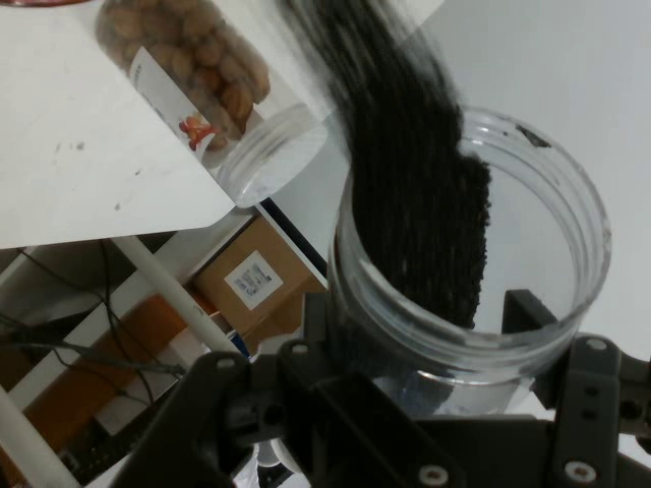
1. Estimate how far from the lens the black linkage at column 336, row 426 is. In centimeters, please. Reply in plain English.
The distance from the camera to the black linkage at column 336, row 426 is 11.0 cm.
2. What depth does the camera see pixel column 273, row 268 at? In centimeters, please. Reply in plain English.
In camera coordinates, pixel column 273, row 268 has a depth of 134.5 cm.
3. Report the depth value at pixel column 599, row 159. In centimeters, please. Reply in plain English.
Pixel column 599, row 159 lies at roughly 87.0 cm from the camera.
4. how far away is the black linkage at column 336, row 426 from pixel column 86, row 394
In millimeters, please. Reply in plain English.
A string stretched from pixel column 86, row 394 to the black linkage at column 336, row 426 would measure 1360 mm.
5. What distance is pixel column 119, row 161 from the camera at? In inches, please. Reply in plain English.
The z-distance from the camera to pixel column 119, row 161 is 18.5 in.
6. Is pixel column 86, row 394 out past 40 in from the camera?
Yes.
